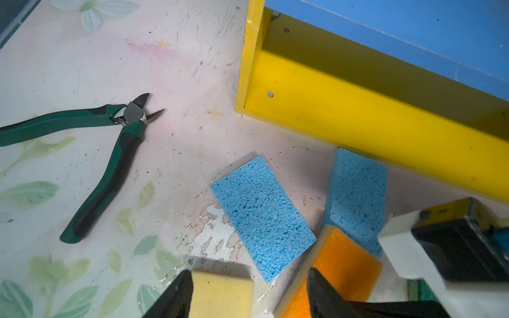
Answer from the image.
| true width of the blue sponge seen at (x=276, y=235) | 74 millimeters |
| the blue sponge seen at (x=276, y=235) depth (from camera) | 209 millimeters |
